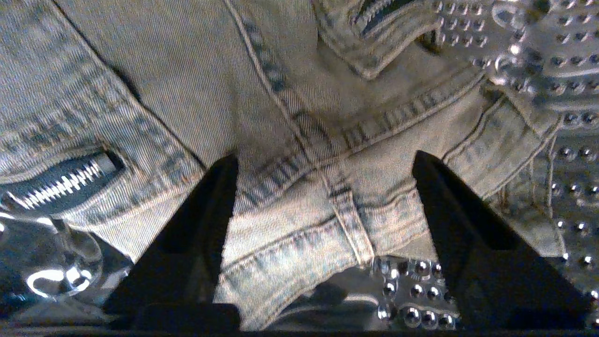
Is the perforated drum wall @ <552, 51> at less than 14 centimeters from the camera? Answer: No
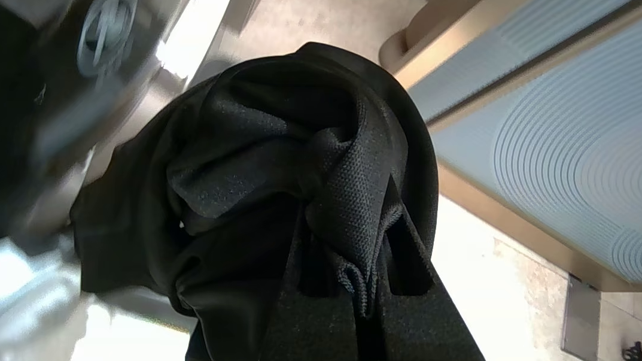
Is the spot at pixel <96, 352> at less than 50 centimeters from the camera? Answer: No
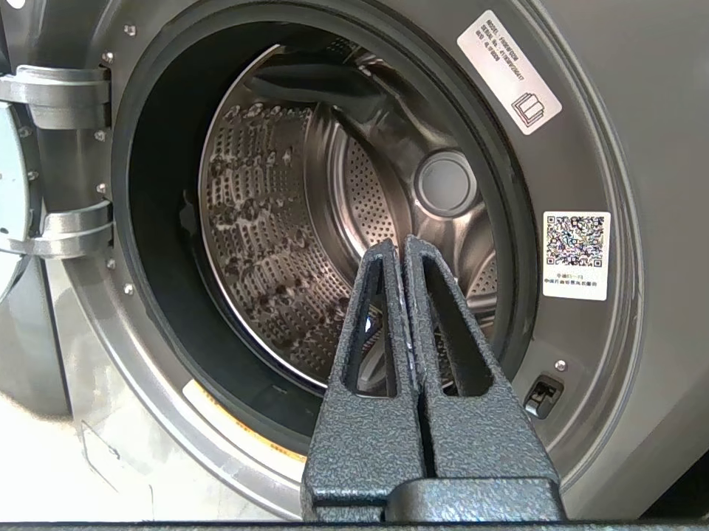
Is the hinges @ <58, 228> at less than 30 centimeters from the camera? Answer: No
